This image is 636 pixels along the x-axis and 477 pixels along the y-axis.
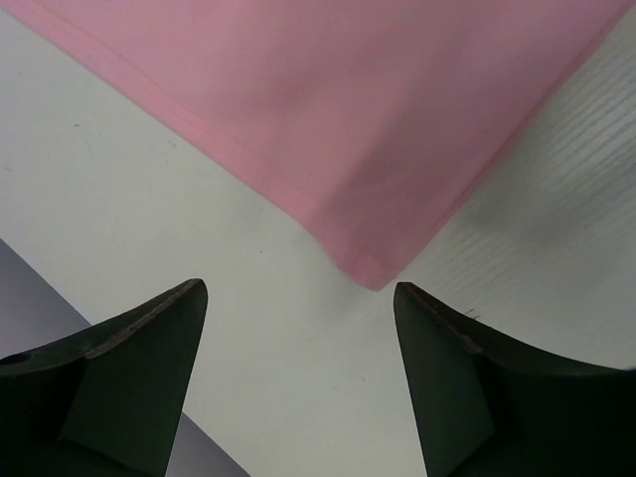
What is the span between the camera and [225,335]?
0.28m

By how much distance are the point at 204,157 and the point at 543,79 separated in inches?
6.48

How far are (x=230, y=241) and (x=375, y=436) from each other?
0.16m

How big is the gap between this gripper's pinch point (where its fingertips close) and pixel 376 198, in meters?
0.06

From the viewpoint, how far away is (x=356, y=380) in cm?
24.0

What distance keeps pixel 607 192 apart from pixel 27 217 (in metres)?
0.41

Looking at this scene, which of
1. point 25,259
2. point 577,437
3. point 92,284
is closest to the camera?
point 577,437

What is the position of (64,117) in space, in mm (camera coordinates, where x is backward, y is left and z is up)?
(-256, 167, 85)

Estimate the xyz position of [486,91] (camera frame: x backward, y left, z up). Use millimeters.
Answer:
(-142, -64, 56)

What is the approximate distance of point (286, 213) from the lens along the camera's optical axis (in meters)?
0.21

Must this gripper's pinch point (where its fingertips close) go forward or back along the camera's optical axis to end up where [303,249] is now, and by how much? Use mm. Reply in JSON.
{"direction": "forward", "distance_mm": 65}

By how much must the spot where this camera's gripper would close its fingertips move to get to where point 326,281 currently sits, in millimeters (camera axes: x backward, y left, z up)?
(-67, -13, -4)

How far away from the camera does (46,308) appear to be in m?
0.41

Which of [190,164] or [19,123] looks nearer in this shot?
[190,164]

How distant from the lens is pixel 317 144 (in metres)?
0.18

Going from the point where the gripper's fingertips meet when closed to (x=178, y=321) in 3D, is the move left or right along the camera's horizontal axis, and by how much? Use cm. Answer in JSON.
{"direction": "left", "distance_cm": 3.8}

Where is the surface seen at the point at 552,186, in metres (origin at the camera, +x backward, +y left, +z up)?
(-0.147, -0.091, 0.022)

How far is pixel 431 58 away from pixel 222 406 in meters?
0.30

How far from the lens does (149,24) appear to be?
0.638 feet

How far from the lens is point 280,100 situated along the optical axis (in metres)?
0.18

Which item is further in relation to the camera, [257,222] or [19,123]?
[19,123]

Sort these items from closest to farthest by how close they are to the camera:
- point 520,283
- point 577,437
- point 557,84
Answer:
point 577,437, point 557,84, point 520,283

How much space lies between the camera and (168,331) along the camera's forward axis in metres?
0.12

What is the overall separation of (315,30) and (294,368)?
20.1cm

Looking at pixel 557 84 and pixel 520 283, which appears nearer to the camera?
pixel 557 84

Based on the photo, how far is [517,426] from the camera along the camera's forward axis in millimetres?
63

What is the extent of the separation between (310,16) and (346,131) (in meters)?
0.05
